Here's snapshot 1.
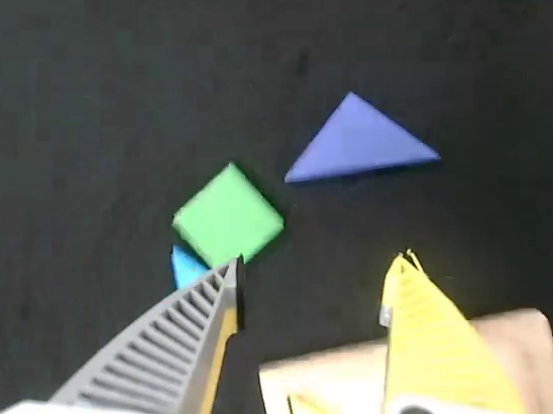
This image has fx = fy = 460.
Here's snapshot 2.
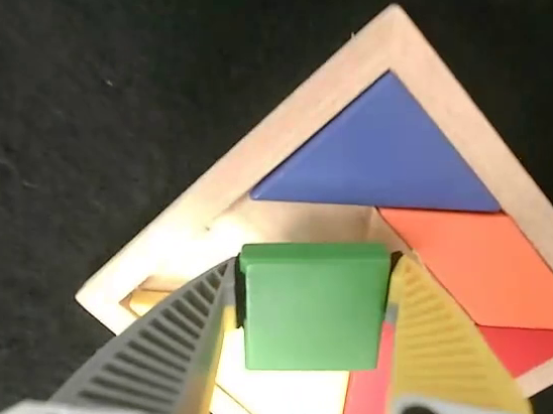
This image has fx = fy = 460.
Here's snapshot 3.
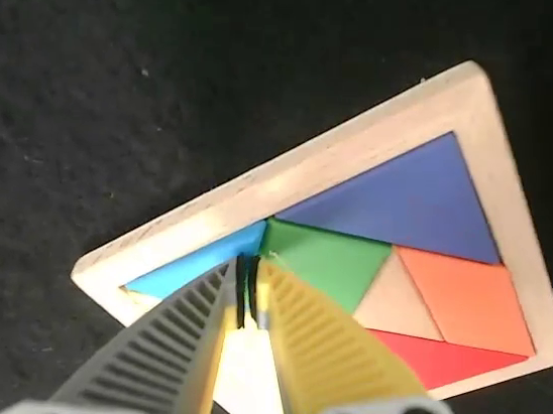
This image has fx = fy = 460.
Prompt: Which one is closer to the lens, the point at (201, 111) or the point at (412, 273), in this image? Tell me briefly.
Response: The point at (201, 111), by the look of it.

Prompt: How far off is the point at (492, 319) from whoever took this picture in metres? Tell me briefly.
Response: It's roughly 0.146 metres from the lens.

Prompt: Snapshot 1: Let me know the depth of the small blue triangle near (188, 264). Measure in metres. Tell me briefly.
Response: Roughly 0.200 metres from the viewpoint.

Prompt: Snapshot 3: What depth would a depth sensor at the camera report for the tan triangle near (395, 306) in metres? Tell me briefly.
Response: 0.141 metres from the camera.

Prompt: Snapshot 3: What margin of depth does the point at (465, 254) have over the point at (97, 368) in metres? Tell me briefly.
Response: It's 0.044 metres farther away.

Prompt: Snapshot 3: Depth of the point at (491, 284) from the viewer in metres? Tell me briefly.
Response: 0.136 metres.

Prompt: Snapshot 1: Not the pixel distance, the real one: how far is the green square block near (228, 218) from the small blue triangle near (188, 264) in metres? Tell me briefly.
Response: 0.027 metres or so.

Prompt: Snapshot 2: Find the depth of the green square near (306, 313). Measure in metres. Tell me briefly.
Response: Approximately 0.119 metres.

